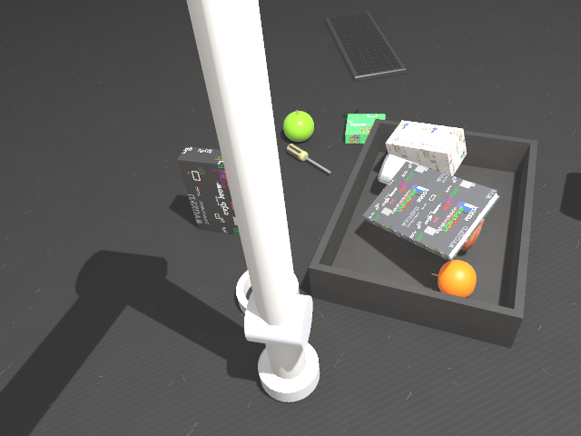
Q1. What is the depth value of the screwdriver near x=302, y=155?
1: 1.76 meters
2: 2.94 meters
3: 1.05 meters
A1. 3: 1.05 meters

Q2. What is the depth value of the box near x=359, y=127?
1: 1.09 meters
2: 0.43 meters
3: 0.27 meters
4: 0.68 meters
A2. 1: 1.09 meters

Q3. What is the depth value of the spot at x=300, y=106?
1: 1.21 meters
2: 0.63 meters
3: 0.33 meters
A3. 1: 1.21 meters

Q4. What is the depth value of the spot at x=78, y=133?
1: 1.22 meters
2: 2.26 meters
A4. 1: 1.22 meters

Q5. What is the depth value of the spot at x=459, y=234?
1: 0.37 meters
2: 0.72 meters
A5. 2: 0.72 meters

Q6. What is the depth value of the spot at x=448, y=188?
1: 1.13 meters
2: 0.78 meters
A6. 2: 0.78 meters

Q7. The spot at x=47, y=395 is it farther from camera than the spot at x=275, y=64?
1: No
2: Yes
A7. 1: No

